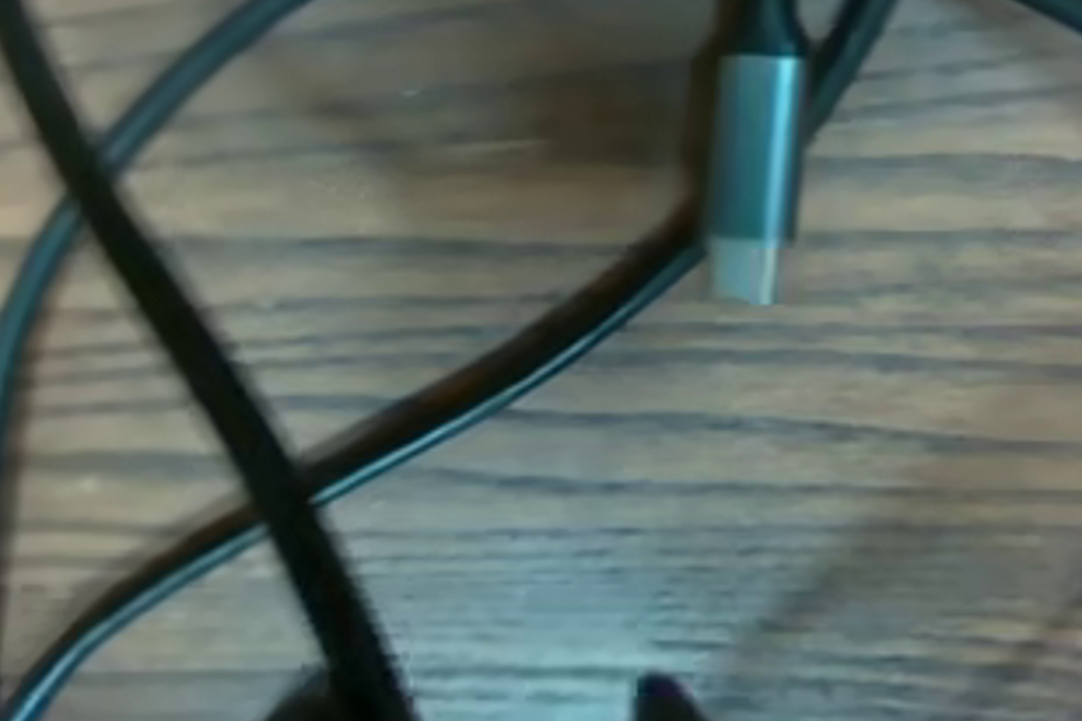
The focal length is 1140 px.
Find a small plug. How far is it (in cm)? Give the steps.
Pixel: (754, 180)
Opposite edges: (743, 302), (763, 58)
Span in pixels = √((763 - 743)² + (302 - 58)²) = 245 px
Real span ≈ 3.0 cm
Depth = focal length · real span / span in pixels = 1140 · 3.0 / 245 = 14.0 cm
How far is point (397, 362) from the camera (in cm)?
15.0
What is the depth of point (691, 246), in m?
0.142
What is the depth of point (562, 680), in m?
0.161
